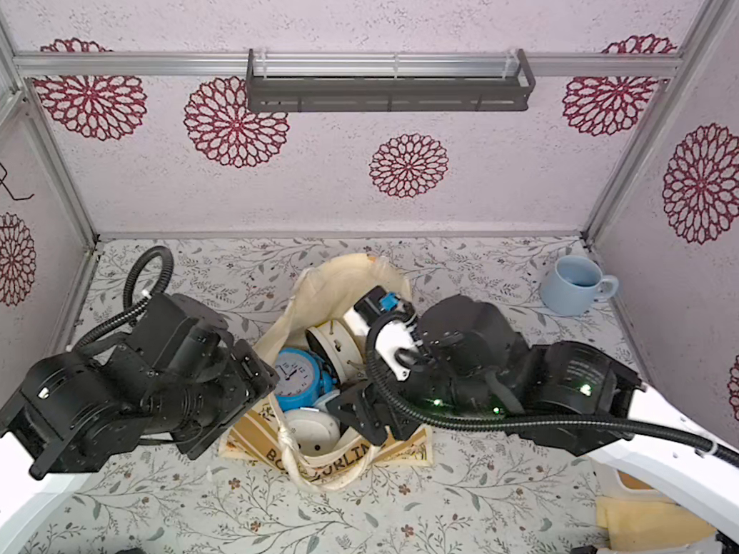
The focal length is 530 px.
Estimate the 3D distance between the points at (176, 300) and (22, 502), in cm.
17.7
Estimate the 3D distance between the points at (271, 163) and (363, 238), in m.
0.273
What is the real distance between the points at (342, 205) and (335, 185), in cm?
5.9
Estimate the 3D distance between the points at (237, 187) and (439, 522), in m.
0.775
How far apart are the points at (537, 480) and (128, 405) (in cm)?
72.7
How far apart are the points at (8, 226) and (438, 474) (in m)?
0.878
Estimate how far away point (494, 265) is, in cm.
118.4
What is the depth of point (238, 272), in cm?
117.0
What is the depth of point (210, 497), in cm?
86.1
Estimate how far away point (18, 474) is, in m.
0.370
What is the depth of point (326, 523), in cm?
83.4
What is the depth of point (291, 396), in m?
0.842
